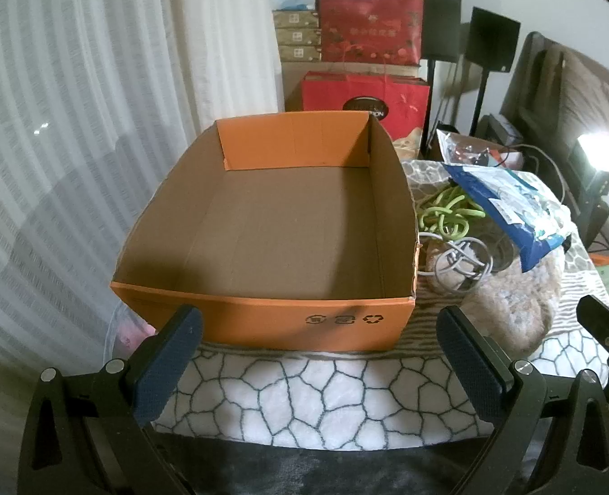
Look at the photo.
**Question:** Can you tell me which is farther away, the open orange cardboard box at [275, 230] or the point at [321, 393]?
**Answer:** open orange cardboard box

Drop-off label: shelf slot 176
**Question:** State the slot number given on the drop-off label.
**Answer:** Slot 176

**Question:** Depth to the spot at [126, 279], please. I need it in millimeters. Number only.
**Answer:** 212

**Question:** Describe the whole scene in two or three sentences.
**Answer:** An empty, open box with orange and brown sides sits on a surface covered with a white cloth that has a dark cracked-stone pattern. To its right are coiled green and white cords, a blue and white packet and a fluffy pale item, while a pale curtain hangs on the left. Red bags and dark panels on stands are in the background, and black gripper parts show at the bottom.

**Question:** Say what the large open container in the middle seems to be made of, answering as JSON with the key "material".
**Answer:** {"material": "cardboard"}

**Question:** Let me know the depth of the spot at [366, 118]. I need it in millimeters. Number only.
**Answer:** 356

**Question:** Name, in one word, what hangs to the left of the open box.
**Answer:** Curtain

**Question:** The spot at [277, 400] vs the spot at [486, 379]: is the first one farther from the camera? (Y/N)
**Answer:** Y

